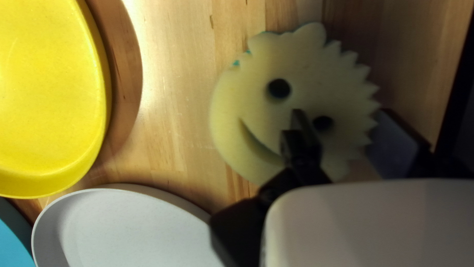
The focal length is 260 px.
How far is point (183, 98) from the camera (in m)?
0.203
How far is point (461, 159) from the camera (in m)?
0.184
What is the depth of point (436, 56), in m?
0.161
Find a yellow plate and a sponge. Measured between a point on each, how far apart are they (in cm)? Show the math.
Yellow plate: at (55, 77), depth ≈ 21.2 cm
Sponge: at (293, 72), depth ≈ 14.3 cm
Gap across the image ≈ 17.8 cm
Depth gap = 21.2 - 14.3 = 6.9 cm
Total distance = √(gap across the image² + depth gap²) = √(17.8² + 6.9²) = 19.1 cm
